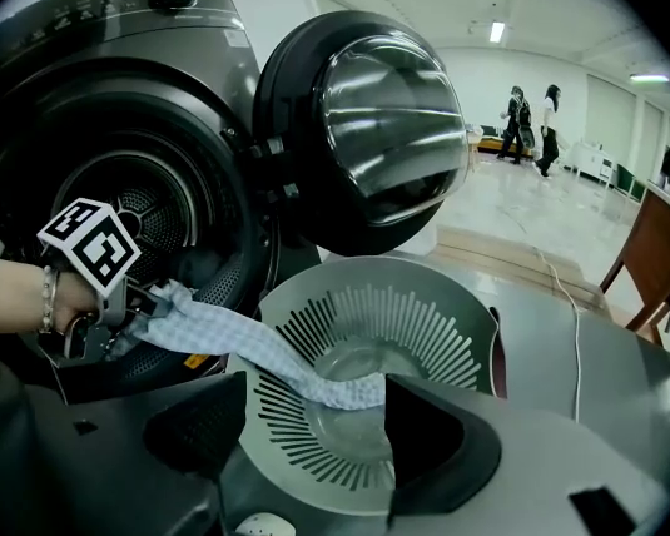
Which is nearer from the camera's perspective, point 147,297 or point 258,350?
point 147,297

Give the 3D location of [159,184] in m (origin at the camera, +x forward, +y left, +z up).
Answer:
(0.437, 0.551, 0.285)

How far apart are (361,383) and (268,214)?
0.409 meters

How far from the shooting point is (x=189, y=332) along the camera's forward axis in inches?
8.04

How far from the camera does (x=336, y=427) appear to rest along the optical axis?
344mm

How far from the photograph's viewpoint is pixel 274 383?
0.958ft

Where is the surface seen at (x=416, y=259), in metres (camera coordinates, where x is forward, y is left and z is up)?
(0.784, -0.348, 0.038)

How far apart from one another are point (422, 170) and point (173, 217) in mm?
718

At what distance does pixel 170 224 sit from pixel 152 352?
0.490m

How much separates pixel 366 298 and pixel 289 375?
208 mm

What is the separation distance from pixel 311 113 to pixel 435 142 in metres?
0.222

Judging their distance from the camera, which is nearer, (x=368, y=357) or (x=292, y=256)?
(x=292, y=256)

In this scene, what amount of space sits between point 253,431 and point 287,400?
0.149 metres

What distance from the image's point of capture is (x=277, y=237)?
320mm

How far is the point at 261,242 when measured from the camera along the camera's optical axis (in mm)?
309

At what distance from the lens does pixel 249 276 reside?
305 mm

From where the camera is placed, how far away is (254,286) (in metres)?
0.314

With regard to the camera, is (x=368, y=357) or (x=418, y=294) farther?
(x=368, y=357)

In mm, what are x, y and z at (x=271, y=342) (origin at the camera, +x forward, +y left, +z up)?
(272, 100, -118)

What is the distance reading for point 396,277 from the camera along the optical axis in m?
0.318

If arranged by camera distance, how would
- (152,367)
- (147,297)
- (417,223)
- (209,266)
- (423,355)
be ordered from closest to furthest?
(147,297) → (152,367) → (209,266) → (423,355) → (417,223)

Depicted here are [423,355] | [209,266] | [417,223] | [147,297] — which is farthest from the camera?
[417,223]

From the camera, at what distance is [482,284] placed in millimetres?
568
